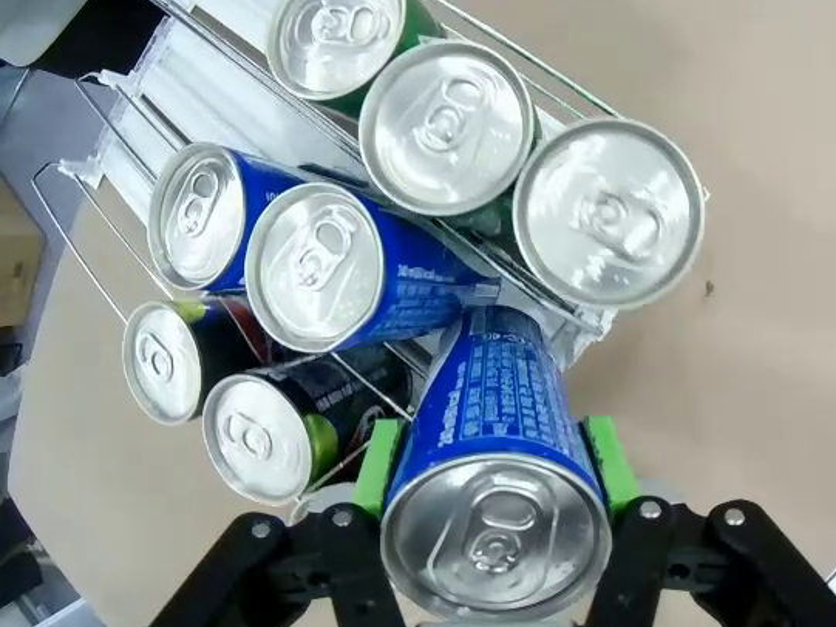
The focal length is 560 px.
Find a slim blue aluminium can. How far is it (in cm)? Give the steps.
Location: (342, 274)
Endpoints: (325, 352), (400, 218)
Size in the image = √((400 - 325)² + (352 - 218)²) = 154 px
Physical size ≈ 4.8 cm
Distance from the camera = focal length × physical size / size in the image = 560 × 4.8 / 154 = 17.5 cm
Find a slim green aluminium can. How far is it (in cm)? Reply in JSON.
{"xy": [348, 13], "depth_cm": 16.2}
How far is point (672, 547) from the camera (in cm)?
9.5
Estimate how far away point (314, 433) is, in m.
0.191
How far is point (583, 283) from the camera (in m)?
0.150
